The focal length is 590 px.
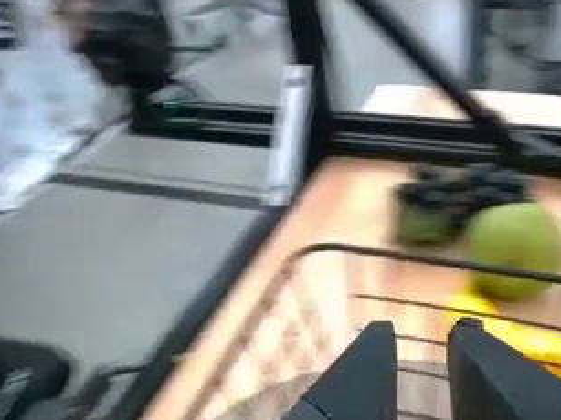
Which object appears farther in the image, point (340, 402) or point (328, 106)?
point (328, 106)

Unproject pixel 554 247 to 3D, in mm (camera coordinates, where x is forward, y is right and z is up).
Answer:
(426, 210, -28)

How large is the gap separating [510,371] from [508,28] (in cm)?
283.6

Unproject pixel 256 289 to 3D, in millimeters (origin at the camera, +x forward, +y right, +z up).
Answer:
(539, -19, -72)

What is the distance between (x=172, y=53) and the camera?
0.778 meters

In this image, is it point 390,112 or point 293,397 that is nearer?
point 293,397

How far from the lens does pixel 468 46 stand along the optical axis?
197.0cm

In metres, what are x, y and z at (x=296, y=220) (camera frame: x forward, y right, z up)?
(0.615, 0.019, -0.011)

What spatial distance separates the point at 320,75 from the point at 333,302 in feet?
0.899

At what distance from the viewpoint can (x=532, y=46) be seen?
249.5 cm

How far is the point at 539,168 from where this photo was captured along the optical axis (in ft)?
1.931

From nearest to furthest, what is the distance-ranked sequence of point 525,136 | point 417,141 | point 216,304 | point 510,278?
point 510,278 → point 216,304 → point 525,136 → point 417,141

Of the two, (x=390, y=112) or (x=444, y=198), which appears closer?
(x=444, y=198)

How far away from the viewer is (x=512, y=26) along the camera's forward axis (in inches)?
102.67

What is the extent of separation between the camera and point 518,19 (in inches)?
104.61

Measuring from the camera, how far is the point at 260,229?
606mm

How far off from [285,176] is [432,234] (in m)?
0.188

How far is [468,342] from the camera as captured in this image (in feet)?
0.308

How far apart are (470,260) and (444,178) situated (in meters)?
0.103

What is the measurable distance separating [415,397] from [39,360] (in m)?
0.532

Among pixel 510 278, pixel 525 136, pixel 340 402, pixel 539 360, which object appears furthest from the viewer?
pixel 525 136

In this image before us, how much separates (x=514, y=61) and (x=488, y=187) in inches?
83.80

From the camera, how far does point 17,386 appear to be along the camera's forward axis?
0.733 meters
